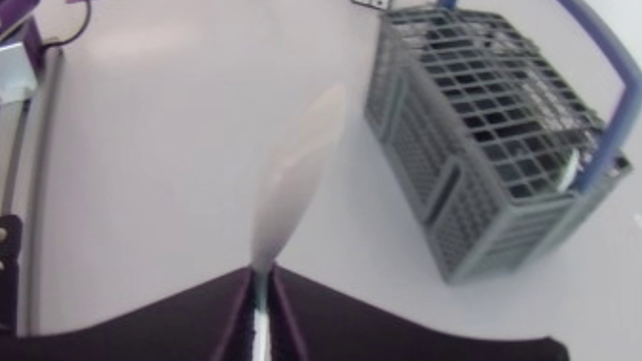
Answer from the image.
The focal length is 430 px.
**How much larger is the depth of the spot at column 454, row 325 than that of the spot at column 536, row 171 in cm? A rough figure will do.**
5 cm

**Is the spot at column 441, row 274 at a shallower depth than the spot at column 348, row 171?**
yep

**Distance of the spot at column 291, row 99 from the lens in cm? A rough figure will do.**
46 cm

**Is the spot at column 470, row 124 at a shallower depth than the spot at column 386, row 61?**
yep

